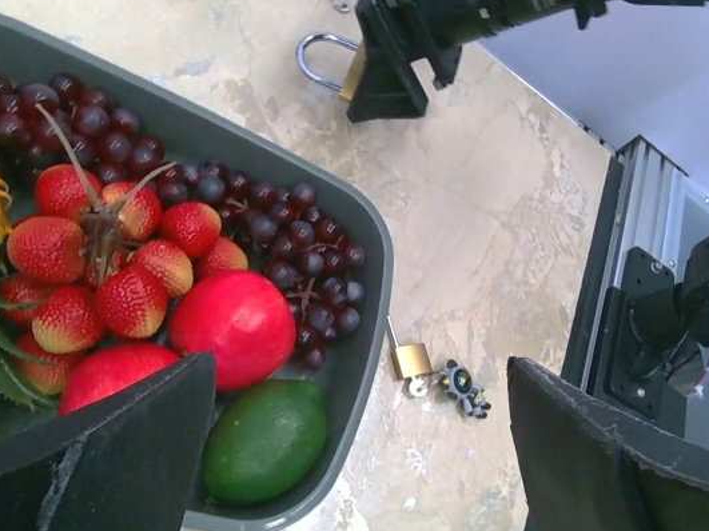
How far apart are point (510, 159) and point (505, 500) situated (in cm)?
36.4

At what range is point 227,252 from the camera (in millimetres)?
372

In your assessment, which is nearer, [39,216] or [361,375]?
[39,216]

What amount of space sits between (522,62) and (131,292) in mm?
608

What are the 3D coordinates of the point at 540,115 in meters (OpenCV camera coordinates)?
(0.233, -0.188, 0.643)

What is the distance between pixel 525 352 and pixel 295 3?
1.390ft

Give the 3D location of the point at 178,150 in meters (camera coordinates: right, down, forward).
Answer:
(-0.133, -0.087, 0.405)

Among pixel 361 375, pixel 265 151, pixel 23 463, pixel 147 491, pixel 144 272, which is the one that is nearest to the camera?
pixel 23 463

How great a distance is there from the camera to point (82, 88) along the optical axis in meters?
0.368

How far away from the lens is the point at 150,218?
1.085ft

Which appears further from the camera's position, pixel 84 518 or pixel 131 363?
pixel 131 363

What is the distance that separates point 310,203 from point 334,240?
34 millimetres

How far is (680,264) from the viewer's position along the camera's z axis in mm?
638

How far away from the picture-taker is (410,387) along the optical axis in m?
0.423

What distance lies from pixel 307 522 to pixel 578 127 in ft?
1.895

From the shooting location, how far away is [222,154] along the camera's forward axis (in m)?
0.399

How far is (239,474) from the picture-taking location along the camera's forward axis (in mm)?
305

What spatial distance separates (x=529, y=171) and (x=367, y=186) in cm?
21.8

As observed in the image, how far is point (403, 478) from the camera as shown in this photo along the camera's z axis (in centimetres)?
39.9

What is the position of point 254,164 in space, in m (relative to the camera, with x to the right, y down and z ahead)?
(-0.075, -0.076, 0.399)

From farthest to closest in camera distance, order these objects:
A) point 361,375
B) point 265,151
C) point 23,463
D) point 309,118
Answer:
point 309,118, point 265,151, point 361,375, point 23,463

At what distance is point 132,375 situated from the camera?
286mm

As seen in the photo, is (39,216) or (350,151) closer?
(39,216)
